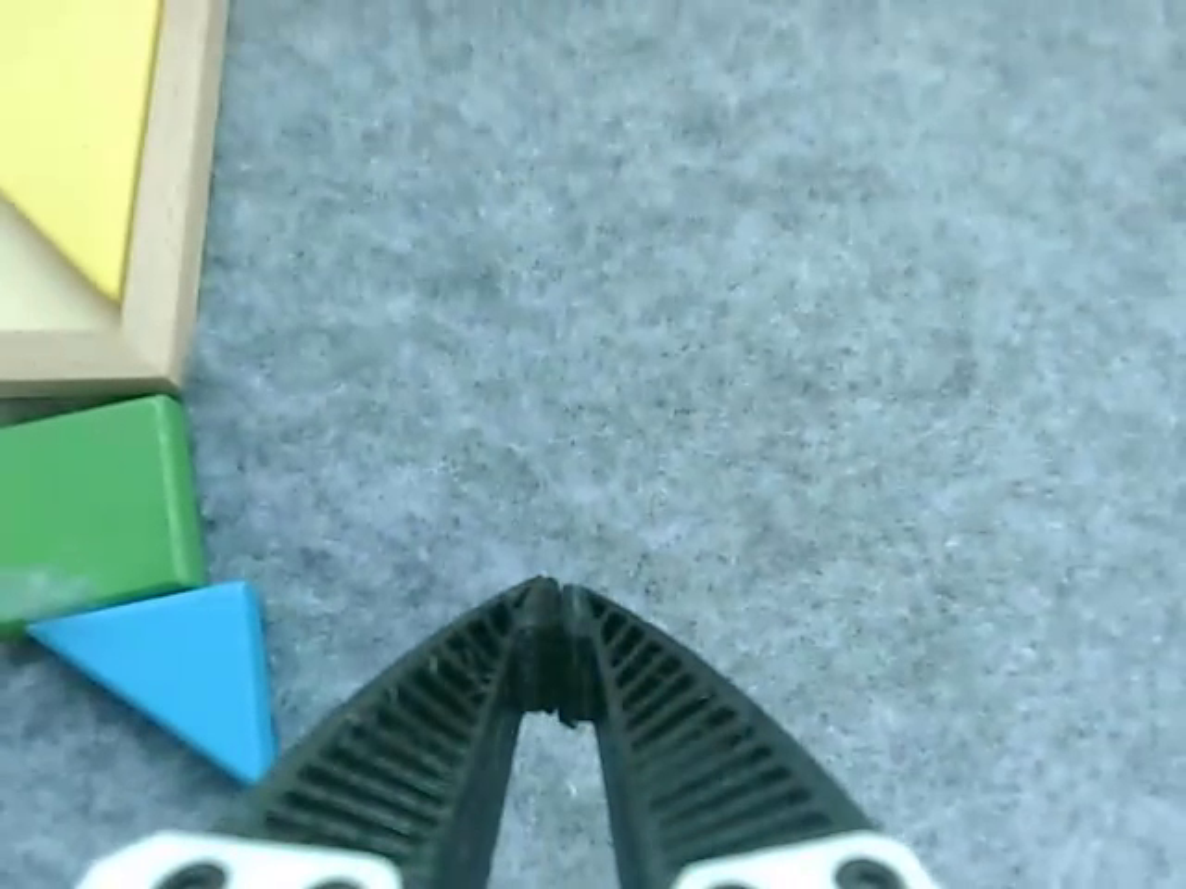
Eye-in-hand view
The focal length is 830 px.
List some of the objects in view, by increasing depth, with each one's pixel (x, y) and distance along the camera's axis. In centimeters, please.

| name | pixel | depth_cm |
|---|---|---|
| blue triangle block | [193, 662] | 13.4 |
| green block | [99, 506] | 13.9 |
| wooden tray | [60, 336] | 14.9 |
| yellow triangle block | [76, 75] | 16.3 |

